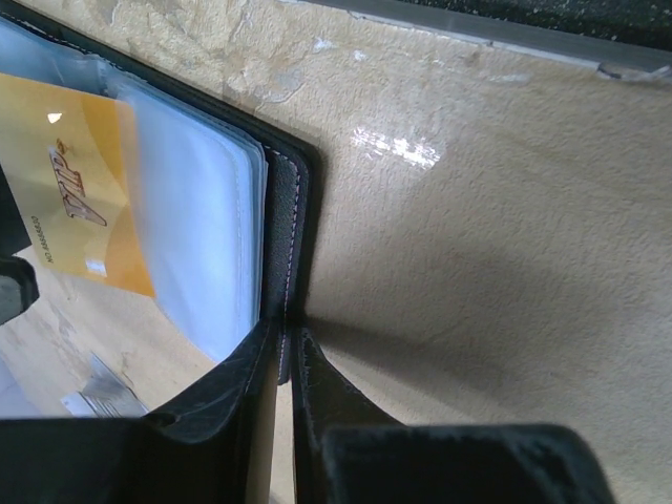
[request] Which would the camera see as farther away: point x=219, y=77 or point x=503, y=49?
[reply] Point x=219, y=77
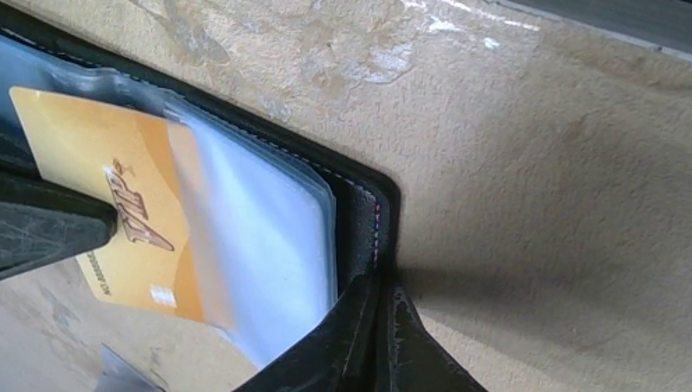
[request] Which would the camera see as farther away: point x=497, y=318 or point x=575, y=131?
[reply] Point x=497, y=318
